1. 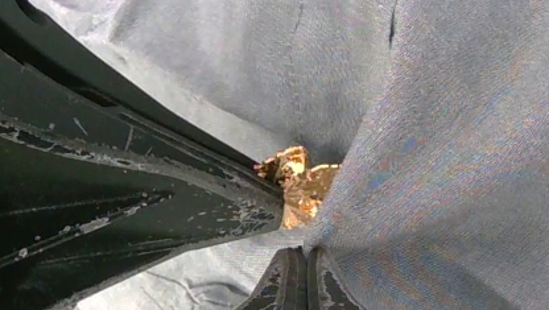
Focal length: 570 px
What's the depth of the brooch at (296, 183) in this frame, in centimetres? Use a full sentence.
From the lens, the brooch at (296, 183) is about 16.0 cm away.
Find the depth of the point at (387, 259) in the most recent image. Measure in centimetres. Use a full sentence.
Seen from the camera, the point at (387, 259) in the most recent image lies at a depth of 15.5 cm.
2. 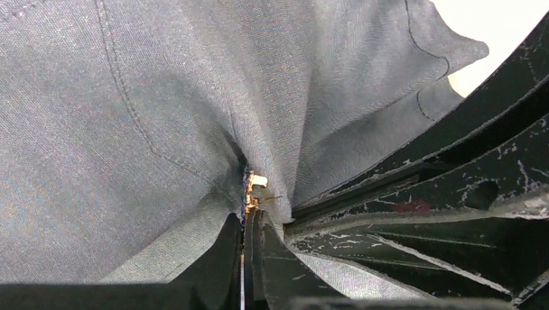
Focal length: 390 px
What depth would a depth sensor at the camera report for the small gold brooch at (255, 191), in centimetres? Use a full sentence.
The camera sees the small gold brooch at (255, 191) at a depth of 14.2 cm.
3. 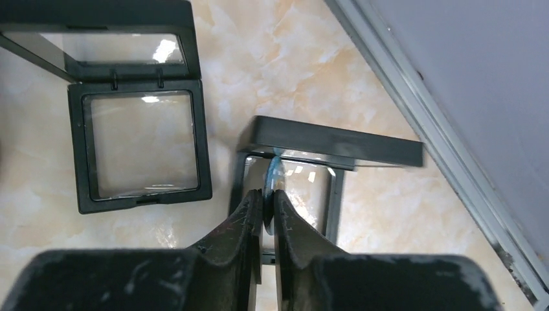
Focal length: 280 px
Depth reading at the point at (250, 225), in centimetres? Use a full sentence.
The distance between the lens and the point at (250, 225) is 9.5 cm.
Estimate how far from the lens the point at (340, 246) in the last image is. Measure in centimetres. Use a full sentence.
The picture puts the point at (340, 246) in the last image at a depth of 18.6 cm.
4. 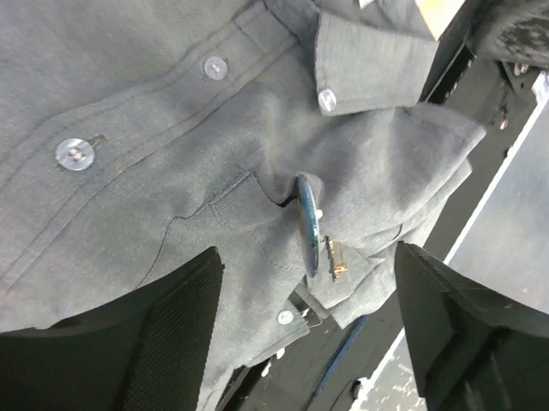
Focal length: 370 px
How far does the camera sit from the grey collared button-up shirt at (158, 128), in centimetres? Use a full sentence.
The depth at the grey collared button-up shirt at (158, 128) is 17.5 cm.
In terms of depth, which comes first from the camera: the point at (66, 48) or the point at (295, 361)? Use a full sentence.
Comparing how far the point at (66, 48) and the point at (295, 361) are from the camera, the nearer is the point at (66, 48).
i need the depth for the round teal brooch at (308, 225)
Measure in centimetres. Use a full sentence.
The round teal brooch at (308, 225) has a depth from the camera of 15.2 cm.
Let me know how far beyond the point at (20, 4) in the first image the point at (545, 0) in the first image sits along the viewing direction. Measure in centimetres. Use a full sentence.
The point at (545, 0) in the first image is more remote from the camera than the point at (20, 4) in the first image by 2.2 cm.
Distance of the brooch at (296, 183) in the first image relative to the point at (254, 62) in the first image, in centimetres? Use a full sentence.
The segment joining the point at (254, 62) in the first image and the brooch at (296, 183) in the first image has a length of 4.8 cm.
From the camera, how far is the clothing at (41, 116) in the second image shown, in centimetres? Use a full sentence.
By my estimate, the clothing at (41, 116) in the second image shown is 12.2 cm from the camera.
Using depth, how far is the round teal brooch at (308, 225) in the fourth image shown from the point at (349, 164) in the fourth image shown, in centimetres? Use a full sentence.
The actual distance between the round teal brooch at (308, 225) in the fourth image shown and the point at (349, 164) in the fourth image shown is close to 5.4 cm.
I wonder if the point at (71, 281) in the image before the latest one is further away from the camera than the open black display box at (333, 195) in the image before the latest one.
no
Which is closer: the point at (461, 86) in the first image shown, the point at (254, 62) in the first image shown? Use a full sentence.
Of the two, the point at (461, 86) in the first image shown and the point at (254, 62) in the first image shown, the one nearest the camera is the point at (461, 86) in the first image shown.
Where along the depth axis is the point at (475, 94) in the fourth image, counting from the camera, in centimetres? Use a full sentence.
Measured from the camera, the point at (475, 94) in the fourth image is 31.4 cm away.
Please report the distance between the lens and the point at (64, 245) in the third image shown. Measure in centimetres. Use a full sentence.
The distance between the lens and the point at (64, 245) in the third image shown is 15.3 cm.
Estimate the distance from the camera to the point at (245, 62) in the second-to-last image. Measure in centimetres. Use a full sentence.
Along the camera's viewing axis, the point at (245, 62) in the second-to-last image is 17.7 cm out.
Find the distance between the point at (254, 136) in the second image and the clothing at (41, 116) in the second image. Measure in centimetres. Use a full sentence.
The vector from the point at (254, 136) in the second image to the clothing at (41, 116) in the second image has a length of 7.2 cm.
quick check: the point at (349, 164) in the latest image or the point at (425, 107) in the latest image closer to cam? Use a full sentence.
When the point at (349, 164) in the latest image and the point at (425, 107) in the latest image are compared by distance to the camera, the closer is the point at (349, 164) in the latest image.
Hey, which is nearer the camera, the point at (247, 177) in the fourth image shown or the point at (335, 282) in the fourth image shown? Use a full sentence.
Between the point at (247, 177) in the fourth image shown and the point at (335, 282) in the fourth image shown, the lens is nearest to the point at (247, 177) in the fourth image shown.
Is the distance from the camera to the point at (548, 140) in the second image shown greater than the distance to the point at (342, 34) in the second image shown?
no
